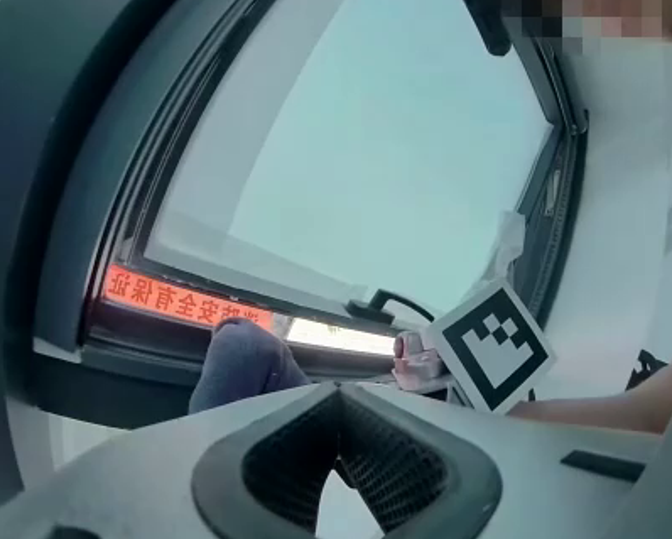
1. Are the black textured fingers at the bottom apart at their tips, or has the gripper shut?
Closed, tips meeting
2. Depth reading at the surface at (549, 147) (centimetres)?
60.8 centimetres or so.
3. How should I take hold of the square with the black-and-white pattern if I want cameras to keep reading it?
Hold it by its edges so that nothing covers or smudges the pattern.
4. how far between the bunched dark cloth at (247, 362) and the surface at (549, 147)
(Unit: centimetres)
Best guess: 95.8 centimetres.
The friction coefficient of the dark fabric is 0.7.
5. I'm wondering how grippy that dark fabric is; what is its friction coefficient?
The dark fabric has a friction coefficient of 0.7.
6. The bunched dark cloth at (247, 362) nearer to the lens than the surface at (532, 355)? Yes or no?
No.
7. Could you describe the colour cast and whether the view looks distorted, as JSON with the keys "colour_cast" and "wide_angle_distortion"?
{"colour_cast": "blue-green", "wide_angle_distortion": true}
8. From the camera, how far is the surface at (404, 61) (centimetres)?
34.2 centimetres.
